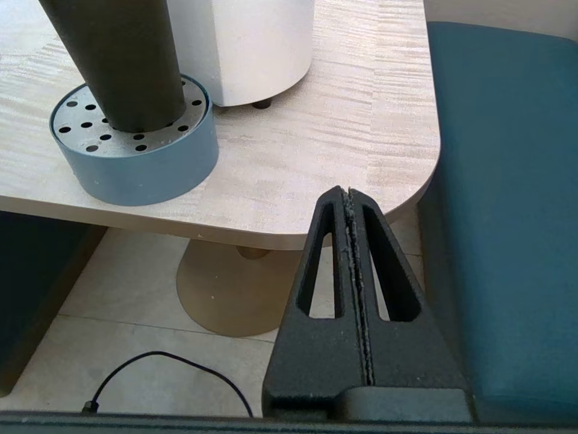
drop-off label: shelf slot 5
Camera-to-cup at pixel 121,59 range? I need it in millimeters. About 255 mm.
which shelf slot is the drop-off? The drop-off is shelf slot 5.
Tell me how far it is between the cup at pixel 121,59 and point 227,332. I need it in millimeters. Around 870 mm.
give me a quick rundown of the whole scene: A black two-fingered gripper points toward a pale wood-grain table with rounded corners. On the table are a dark tapered cylinder standing on a round blue-grey base with a perforated top, and a white rounded container behind it. There's a teal padded seat on the right, and a round table foot and a black cable on the tiled floor below.
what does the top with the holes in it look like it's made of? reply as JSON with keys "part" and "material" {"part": "top with holes", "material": "metal"}
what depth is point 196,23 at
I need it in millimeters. 317 mm.
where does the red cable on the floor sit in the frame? The cable on the floor is black, not red, and it's at the lower left of the frame.
